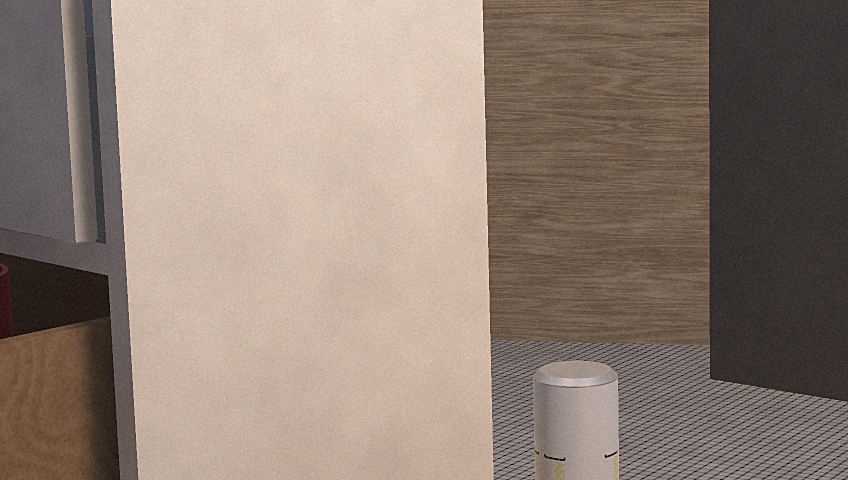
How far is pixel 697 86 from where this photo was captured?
4338mm

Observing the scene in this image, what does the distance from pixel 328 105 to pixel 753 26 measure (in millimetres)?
287

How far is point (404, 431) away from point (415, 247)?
9.7cm

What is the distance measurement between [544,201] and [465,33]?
11.347ft

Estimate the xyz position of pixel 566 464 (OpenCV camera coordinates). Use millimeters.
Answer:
(88, 139, 1206)

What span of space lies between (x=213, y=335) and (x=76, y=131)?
4.63 inches

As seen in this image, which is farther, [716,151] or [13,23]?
[716,151]

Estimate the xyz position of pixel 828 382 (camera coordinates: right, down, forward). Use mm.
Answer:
(232, 82, 1116)

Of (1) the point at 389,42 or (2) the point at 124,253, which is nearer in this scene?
(2) the point at 124,253

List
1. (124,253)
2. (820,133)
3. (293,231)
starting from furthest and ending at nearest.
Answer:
1. (820,133)
2. (293,231)
3. (124,253)

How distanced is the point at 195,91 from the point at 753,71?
0.37 m

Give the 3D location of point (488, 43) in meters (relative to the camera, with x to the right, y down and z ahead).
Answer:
(0.147, -0.446, 4.428)

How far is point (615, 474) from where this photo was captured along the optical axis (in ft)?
4.00

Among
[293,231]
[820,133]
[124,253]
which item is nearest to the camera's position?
[124,253]

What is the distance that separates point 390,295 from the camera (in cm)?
100.0

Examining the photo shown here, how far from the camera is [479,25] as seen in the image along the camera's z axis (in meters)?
1.02

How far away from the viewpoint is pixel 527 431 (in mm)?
3795

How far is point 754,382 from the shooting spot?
3.768ft

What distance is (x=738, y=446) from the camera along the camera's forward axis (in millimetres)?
3655

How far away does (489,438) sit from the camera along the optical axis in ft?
3.49

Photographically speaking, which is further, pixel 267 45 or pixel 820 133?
pixel 820 133

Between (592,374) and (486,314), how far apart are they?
0.18 metres

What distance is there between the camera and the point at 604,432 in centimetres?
120.6
